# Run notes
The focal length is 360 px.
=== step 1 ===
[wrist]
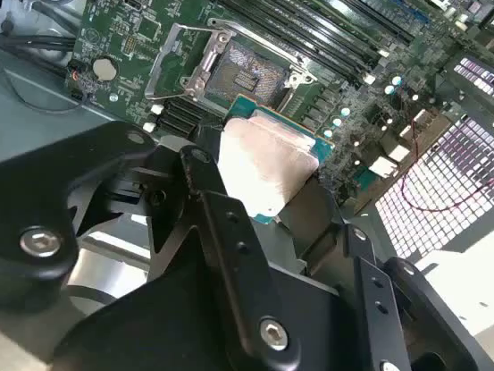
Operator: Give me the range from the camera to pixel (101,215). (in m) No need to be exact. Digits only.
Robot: 0.09
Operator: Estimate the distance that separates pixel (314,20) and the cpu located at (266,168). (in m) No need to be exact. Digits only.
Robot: 0.19
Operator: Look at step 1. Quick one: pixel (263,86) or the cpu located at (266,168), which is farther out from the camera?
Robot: pixel (263,86)
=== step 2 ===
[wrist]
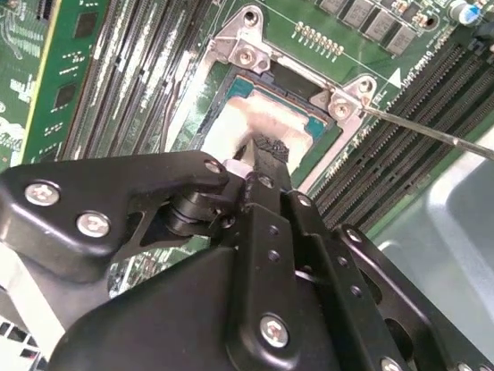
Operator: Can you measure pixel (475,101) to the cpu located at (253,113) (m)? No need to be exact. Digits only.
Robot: 0.10
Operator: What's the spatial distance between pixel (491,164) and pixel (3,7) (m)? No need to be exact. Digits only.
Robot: 0.22
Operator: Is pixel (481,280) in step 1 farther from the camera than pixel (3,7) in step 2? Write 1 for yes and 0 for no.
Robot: 1
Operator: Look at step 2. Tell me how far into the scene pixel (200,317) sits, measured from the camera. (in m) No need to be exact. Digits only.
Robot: 0.06
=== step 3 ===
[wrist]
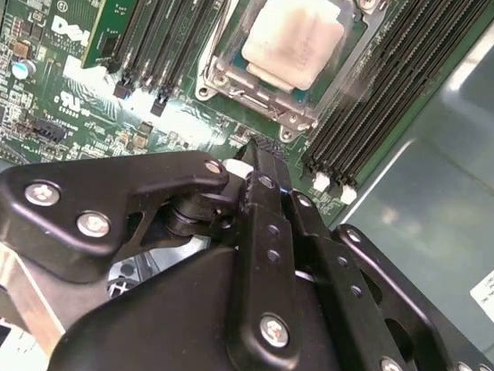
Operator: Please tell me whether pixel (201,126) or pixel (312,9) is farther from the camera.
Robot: pixel (201,126)
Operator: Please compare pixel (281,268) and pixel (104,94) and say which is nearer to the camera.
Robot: pixel (281,268)
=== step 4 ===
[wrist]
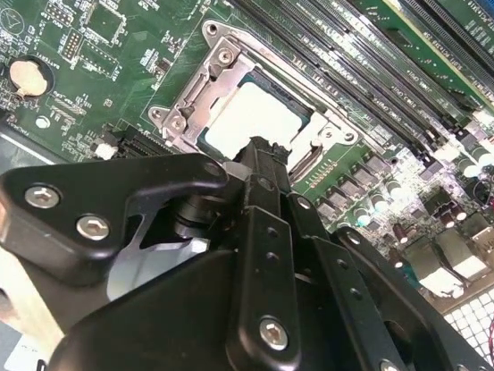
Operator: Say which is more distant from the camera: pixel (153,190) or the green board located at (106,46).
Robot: green board located at (106,46)
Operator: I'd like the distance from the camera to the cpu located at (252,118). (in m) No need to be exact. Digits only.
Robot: 0.19
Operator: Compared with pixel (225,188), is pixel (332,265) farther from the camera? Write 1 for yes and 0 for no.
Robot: 0
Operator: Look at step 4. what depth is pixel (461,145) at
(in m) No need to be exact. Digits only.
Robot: 0.18
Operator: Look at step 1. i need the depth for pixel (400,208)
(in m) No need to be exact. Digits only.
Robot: 0.32
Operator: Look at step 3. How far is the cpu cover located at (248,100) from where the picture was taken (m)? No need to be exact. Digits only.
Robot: 0.20
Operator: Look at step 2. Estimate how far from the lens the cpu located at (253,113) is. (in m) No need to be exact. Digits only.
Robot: 0.15
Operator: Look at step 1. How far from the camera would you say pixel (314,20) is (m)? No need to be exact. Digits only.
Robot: 0.28
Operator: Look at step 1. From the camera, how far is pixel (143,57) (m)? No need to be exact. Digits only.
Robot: 0.30
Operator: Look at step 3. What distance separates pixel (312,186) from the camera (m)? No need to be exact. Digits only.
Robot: 0.23
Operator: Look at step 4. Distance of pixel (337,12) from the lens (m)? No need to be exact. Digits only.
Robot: 0.16
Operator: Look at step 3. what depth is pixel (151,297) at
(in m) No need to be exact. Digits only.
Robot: 0.06
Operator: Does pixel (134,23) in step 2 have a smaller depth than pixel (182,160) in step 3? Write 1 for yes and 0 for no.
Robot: 0
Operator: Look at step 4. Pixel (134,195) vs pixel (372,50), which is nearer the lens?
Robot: pixel (134,195)
